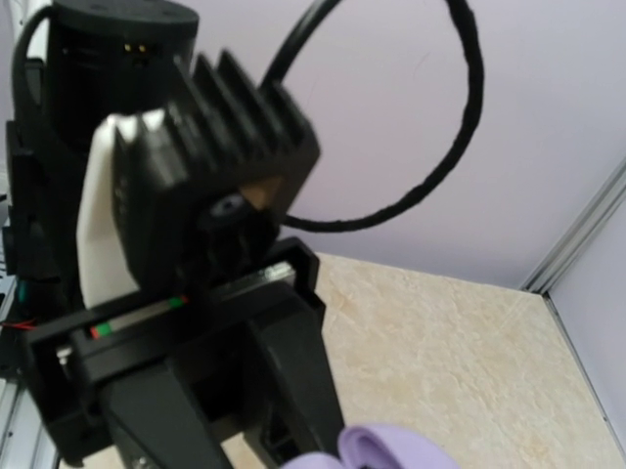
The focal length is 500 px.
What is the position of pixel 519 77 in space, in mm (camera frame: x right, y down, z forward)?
(281, -208, 616)

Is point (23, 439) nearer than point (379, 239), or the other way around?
point (23, 439)

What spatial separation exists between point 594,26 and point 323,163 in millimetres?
408

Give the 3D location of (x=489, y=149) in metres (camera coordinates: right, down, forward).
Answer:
(0.261, -0.124, 0.689)

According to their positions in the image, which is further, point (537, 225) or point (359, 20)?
point (537, 225)

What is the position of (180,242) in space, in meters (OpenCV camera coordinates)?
(-0.024, 0.002, 0.094)

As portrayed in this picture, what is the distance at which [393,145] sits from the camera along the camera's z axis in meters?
0.67

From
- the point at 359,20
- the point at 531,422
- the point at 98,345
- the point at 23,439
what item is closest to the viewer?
the point at 98,345

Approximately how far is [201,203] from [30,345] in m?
0.08

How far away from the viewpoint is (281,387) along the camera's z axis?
0.429 ft

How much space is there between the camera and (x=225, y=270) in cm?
11.1

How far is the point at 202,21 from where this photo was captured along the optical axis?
53.3 cm

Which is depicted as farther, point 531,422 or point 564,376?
point 564,376

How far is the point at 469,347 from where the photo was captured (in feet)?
2.21

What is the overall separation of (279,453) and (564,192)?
2.481ft

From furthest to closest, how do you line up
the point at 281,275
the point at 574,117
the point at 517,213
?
the point at 517,213 > the point at 574,117 > the point at 281,275

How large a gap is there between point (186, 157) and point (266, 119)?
0.01m

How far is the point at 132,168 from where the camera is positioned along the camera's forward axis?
77mm

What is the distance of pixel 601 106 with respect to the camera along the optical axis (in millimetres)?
653

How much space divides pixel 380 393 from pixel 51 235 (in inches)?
17.73

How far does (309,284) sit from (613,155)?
74.2 cm

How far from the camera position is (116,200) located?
9.4 centimetres

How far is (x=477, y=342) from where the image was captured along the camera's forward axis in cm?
68.7
